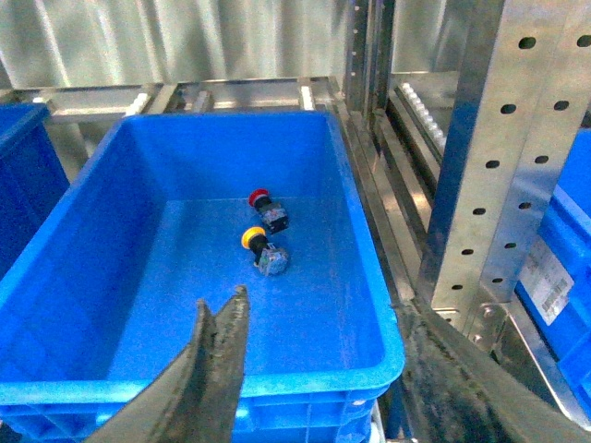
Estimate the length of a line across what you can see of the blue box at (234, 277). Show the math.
Real size ≈ 32.9 cm
Edge pixels: (6, 277), (382, 277)
Size in the image = 382 − 6 = 376 px
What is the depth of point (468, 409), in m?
0.070
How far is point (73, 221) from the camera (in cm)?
41.6
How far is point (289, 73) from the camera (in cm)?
108.0
